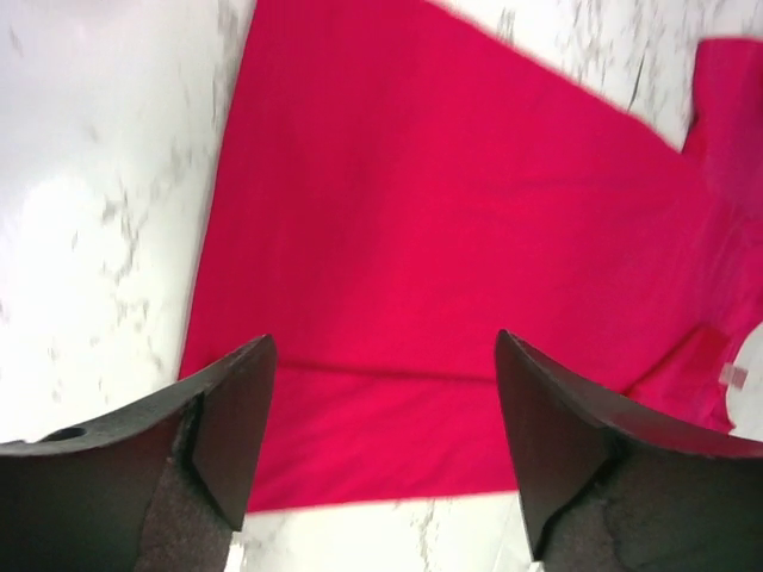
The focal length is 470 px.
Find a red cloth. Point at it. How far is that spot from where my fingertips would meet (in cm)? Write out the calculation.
Where the fingertips would meet: at (382, 346), depth ≈ 14.9 cm
Red cloth: at (425, 193), depth ≈ 32.8 cm
Forward = object depth - fingertip depth = 32.8 - 14.9 = 17.9 cm
Right of the fingertips ≈ 2.8 cm
Down from the fingertips ≈ -8.5 cm
Distance = √(forward² + right² + down²) = √(17.9² + 2.8² + (-8.5)²) = 20.0 cm
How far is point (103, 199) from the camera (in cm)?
23.9
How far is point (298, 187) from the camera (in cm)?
28.5
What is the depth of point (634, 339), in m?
0.476
